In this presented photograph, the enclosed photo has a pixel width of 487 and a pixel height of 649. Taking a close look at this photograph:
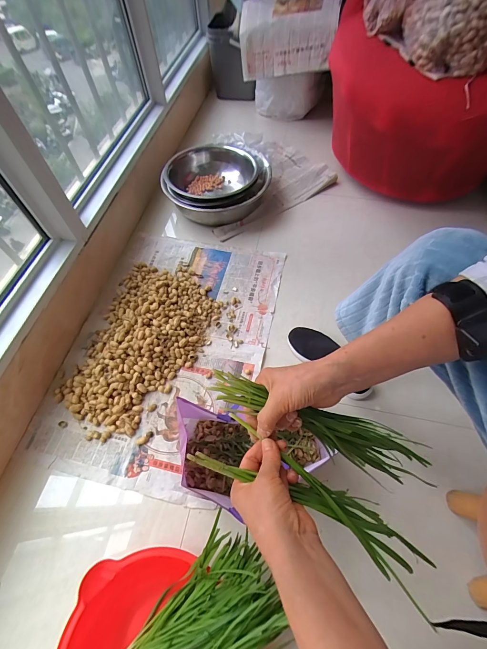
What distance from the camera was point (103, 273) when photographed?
3.089 feet

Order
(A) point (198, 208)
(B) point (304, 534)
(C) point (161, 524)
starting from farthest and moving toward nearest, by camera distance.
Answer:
(A) point (198, 208), (C) point (161, 524), (B) point (304, 534)

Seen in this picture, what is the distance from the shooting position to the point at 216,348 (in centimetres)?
84.1

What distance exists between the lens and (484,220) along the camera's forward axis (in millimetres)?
1116

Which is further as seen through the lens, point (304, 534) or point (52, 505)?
point (52, 505)

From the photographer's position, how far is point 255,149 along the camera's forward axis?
1.095 m

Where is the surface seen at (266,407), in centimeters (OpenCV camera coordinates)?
(2.4, 8.9, 32.7)

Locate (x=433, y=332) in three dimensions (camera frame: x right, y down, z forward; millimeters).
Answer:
(191, 8, 304)

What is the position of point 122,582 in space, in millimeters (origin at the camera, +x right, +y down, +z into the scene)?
(-222, 473, 554)

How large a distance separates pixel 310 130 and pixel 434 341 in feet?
4.776

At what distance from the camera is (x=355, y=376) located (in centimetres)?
31.9

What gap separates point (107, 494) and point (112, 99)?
1.251m

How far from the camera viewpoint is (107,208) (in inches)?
38.54

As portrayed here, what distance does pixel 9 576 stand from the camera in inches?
24.19

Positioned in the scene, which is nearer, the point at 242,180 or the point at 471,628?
the point at 471,628

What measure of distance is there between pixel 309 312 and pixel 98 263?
66.1 centimetres

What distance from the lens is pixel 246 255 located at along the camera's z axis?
40.13 inches

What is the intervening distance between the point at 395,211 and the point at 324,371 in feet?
3.474

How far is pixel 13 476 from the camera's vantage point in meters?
0.704

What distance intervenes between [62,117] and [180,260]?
52.3 centimetres

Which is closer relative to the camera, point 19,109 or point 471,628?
point 471,628

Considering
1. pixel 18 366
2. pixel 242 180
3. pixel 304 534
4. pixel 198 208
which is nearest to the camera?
pixel 304 534

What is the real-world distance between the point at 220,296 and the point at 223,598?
0.692 m
